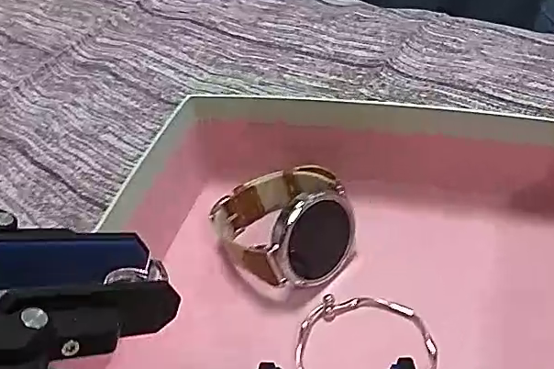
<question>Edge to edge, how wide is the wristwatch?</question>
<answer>5.4 cm.</answer>
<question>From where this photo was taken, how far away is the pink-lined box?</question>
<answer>24.6 cm.</answer>
